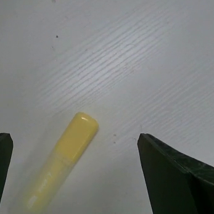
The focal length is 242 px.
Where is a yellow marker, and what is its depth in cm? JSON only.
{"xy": [60, 167], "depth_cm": 21.2}
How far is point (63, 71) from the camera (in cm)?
23.0
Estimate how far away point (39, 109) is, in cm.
22.9
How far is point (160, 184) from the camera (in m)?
0.110
